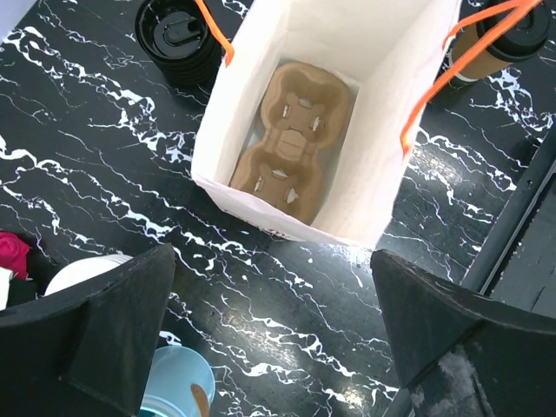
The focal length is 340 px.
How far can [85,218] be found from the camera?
17.39 inches

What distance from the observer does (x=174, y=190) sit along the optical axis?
0.452 metres

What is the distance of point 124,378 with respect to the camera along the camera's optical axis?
3.92 inches

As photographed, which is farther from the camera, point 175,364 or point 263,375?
point 263,375

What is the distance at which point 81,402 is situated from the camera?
0.079 metres

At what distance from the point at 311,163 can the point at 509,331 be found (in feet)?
1.226

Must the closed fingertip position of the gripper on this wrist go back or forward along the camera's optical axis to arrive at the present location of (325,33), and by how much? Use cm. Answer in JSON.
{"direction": "forward", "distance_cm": 21.2}

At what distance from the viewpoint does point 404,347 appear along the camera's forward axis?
0.373 feet

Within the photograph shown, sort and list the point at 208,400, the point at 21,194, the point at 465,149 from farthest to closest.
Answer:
the point at 465,149 > the point at 21,194 > the point at 208,400

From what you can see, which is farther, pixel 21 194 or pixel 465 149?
pixel 465 149

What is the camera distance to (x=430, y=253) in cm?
47.1

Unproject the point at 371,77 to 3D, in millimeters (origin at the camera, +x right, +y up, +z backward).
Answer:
(108, 157, -395)

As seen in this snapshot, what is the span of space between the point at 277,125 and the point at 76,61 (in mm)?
288

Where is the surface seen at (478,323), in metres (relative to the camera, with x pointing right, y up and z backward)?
(0.044, -0.025, -0.074)

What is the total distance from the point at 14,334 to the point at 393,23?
34.9 cm

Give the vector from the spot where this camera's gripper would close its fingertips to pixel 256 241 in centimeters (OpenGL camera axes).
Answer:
(-2.8, -2.1, -30.6)

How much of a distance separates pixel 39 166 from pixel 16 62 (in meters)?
0.145

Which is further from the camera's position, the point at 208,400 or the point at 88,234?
the point at 88,234

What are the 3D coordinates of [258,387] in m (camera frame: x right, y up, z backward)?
(-0.027, -0.230, -0.442)

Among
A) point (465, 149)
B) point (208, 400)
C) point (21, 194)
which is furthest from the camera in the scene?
point (465, 149)

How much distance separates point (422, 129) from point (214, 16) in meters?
0.337

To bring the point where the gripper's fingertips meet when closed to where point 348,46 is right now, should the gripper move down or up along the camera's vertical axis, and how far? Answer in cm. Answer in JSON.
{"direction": "up", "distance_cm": 19.9}

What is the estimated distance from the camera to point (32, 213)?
437 millimetres

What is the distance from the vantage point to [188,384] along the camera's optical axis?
35.5cm

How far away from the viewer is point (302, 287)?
45.5 cm

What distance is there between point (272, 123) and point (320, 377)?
0.339m

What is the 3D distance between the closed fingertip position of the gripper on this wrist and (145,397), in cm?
23.7
